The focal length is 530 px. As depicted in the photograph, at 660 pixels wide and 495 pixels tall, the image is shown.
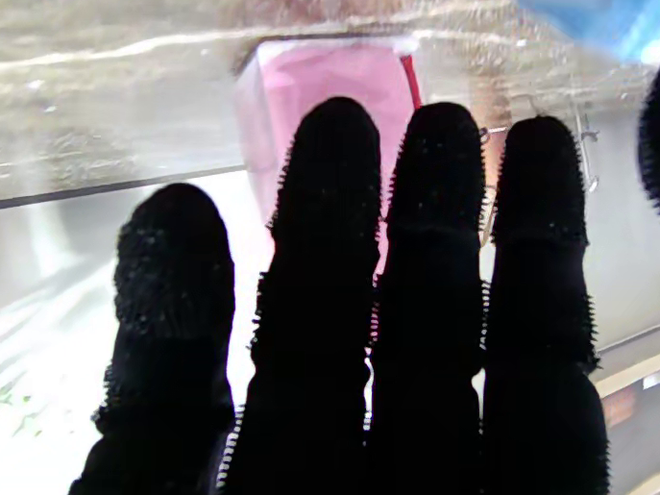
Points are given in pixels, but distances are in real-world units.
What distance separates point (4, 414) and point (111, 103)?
0.508 metres

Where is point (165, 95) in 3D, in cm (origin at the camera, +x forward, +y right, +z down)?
(21.4, -6.2, -5.9)

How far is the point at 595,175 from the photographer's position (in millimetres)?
808

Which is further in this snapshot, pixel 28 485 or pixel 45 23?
pixel 28 485

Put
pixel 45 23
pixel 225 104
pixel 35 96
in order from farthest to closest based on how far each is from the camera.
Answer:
pixel 225 104, pixel 35 96, pixel 45 23

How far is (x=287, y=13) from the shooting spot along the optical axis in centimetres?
14.2

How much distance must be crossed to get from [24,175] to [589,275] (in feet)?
2.479

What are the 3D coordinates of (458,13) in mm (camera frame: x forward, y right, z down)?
(159, 41, -74)

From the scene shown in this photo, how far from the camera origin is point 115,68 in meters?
0.169

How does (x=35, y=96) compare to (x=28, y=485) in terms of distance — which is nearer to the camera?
(x=35, y=96)

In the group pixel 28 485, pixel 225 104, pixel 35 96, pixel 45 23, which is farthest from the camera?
pixel 28 485

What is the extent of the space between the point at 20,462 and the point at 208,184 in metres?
0.348

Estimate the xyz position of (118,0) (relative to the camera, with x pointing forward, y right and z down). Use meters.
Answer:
(0.122, -0.046, -0.055)

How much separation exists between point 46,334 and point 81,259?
0.277 ft

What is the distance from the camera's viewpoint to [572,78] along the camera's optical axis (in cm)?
31.2

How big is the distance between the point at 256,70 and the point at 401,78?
4.8cm

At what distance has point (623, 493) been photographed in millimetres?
824

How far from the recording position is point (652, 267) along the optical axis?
2.745 ft

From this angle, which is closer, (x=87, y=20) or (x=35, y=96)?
(x=87, y=20)

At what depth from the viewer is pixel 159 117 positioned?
10.06 inches

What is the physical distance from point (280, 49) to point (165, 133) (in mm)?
147

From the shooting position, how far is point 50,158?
31.7cm

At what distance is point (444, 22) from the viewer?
16.6 cm
